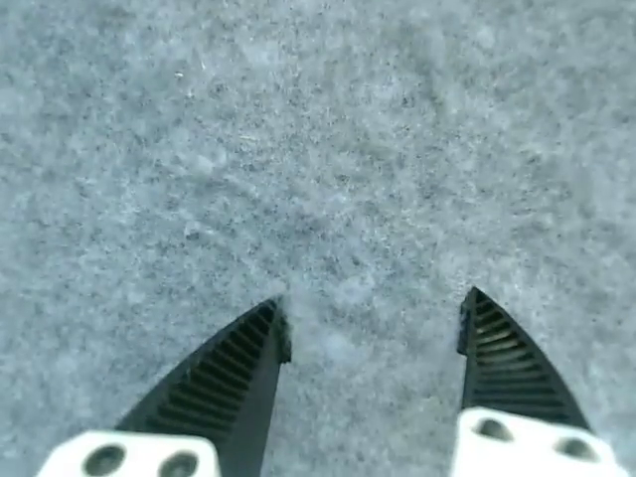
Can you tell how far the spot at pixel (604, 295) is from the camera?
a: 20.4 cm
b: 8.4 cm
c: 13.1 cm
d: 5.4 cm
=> c: 13.1 cm
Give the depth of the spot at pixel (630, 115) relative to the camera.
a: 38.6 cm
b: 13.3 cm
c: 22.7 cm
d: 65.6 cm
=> b: 13.3 cm
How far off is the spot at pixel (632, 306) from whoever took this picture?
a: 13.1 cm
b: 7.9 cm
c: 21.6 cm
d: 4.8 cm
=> a: 13.1 cm
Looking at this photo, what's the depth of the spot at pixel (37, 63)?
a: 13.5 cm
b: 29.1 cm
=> a: 13.5 cm
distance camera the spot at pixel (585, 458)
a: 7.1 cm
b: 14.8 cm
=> a: 7.1 cm
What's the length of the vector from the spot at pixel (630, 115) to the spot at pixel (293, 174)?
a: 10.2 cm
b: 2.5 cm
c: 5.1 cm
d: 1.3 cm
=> a: 10.2 cm
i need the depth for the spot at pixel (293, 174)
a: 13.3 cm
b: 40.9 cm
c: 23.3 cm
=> a: 13.3 cm
